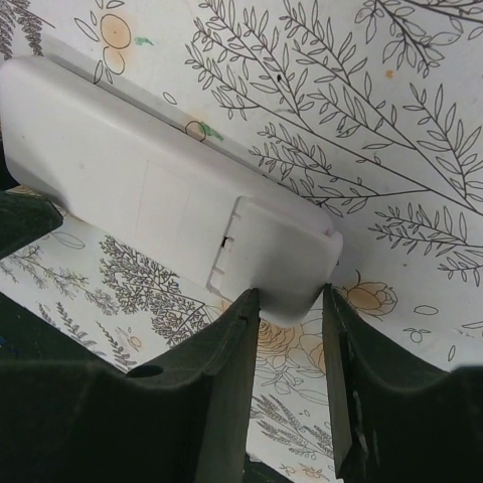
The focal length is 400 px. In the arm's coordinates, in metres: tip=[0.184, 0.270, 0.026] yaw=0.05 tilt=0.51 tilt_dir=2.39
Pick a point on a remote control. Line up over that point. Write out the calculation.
Remote control: at (162, 195)
Spot straight below the gripper: (290, 296)
Offset right in the image ≈ -0.046 m
Offset up in the image ≈ 0.036 m
Image right, in the arm's axes = (cos(yaw), sin(yaw)) = (cos(0.05), sin(0.05)) = (0.999, 0.050)
Image up, in the arm's axes = (-sin(yaw), cos(yaw)) = (-0.050, 0.999)
Move = offset right × image right + offset up × image up = -0.046 × (0.999, 0.050) + 0.036 × (-0.050, 0.999) = (-0.048, 0.034) m
Goal = tip + move = (0.184, 0.270) + (-0.048, 0.034) = (0.136, 0.304) m
Distance to move = √((-0.048)² + 0.034²) = 0.059 m
Lined up before moving (within 0.02 m)? 0.059 ≥ 0.02, so no
